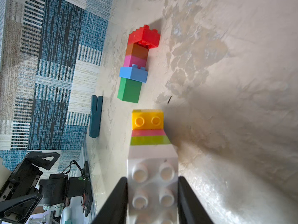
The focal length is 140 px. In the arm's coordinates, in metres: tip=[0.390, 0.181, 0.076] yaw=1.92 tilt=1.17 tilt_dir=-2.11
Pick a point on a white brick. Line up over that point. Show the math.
White brick: pixel (152, 189)
Going straight down, the gripper lands at: (153, 187)
Error right in the picture ≈ 0.007 m
Error up in the picture ≈ 0.001 m
Picture right, in the arm's axes = (cos(yaw), sin(yaw)) = (cos(1.92), sin(1.92)) = (-0.342, 0.940)
Picture up, in the arm's axes = (-sin(yaw), cos(yaw)) = (-0.940, -0.342)
Move = error right · picture right + error up · picture up = 0.007 · (-0.342, 0.940) + 0.001 · (-0.940, -0.342) = (-0.003, 0.006) m
Goal = tip + move = (0.390, 0.181) + (-0.003, 0.006) = (0.387, 0.187) m
Distance to move = √((-0.003)² + 0.006²) = 0.007 m
Lined up to begin with (within 0.02 m)? 0.007 < 0.02, so yes
